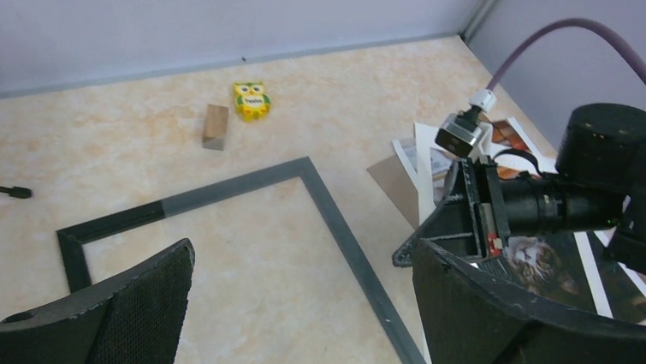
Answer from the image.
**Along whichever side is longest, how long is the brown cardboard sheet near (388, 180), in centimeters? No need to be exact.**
I'd guess 10 cm.

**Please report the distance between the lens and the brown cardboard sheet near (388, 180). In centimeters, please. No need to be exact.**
58 cm.

